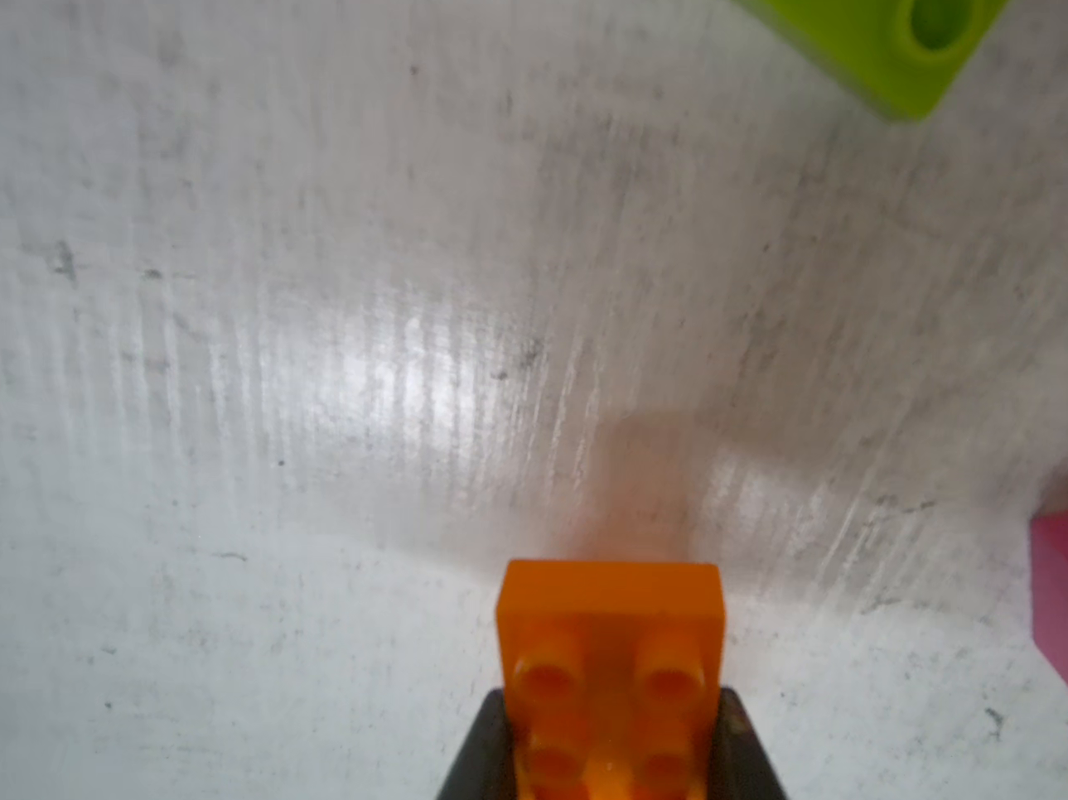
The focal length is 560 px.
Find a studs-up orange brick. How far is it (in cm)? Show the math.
Pixel: (612, 633)
Edges: (513, 732), (709, 736)
Apparent span = √((709 − 513)² + (736 − 732)²) = 196 px
Real span ≈ 3.0 cm
Depth = focal length × real span / apparent span = 560 × 3.0 / 196 = 8.6 cm
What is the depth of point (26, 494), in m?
0.107
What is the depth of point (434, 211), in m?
0.088
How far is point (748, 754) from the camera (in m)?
0.080
